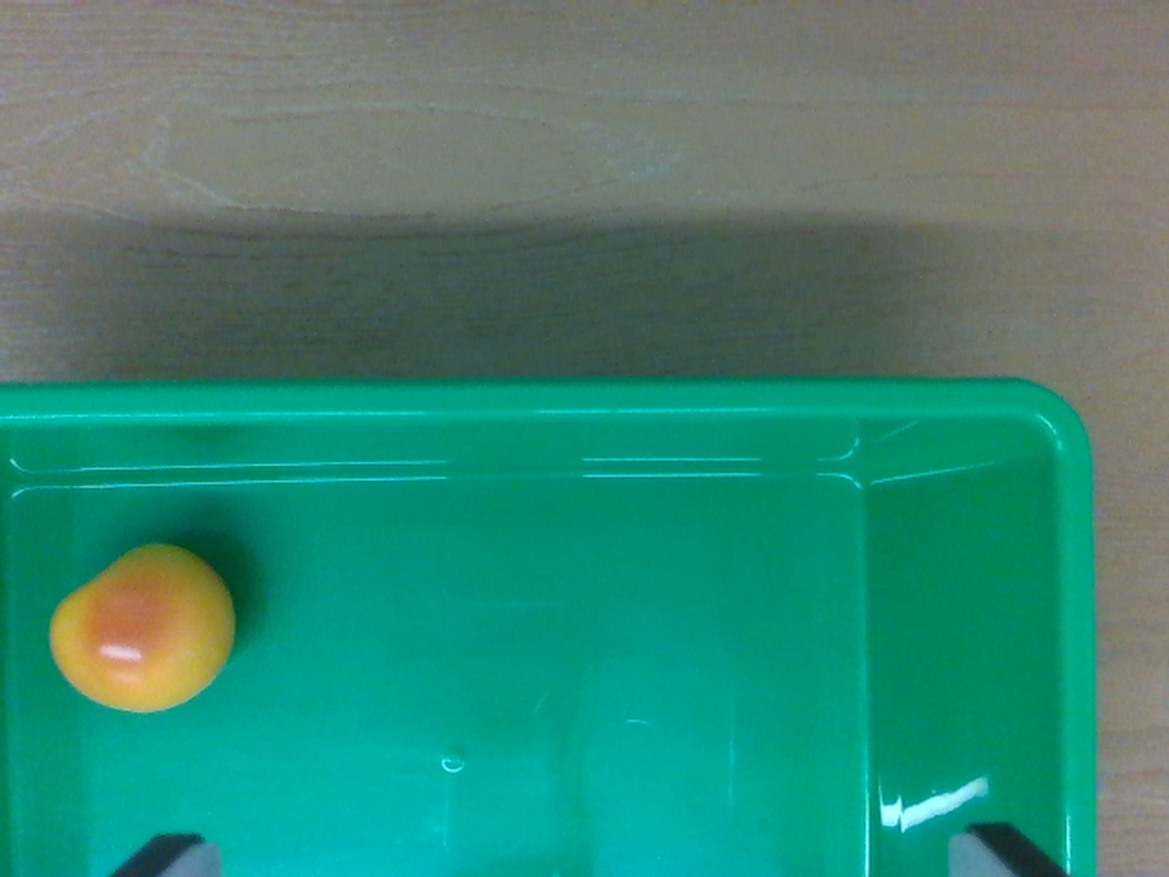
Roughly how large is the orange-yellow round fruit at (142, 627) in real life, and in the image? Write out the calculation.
Actual size ≈ 5.4 cm
Edges: (102, 573), (193, 697)
Size in pixels = √((193 - 102)² + (697 - 573)²) = 154 px
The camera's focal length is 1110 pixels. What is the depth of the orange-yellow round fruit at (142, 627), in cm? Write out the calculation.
Depth = focal length · actual size / size in pixels = 1110 · 5.4 / 154 = 38.9 cm
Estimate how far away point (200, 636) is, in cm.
40.0
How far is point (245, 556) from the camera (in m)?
0.444
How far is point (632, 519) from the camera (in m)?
0.454
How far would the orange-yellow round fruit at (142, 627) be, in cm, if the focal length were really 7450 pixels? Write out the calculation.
Depth = focal length · actual size / size in pixels = 7450 · 5.4 / 154 = 261.2 cm
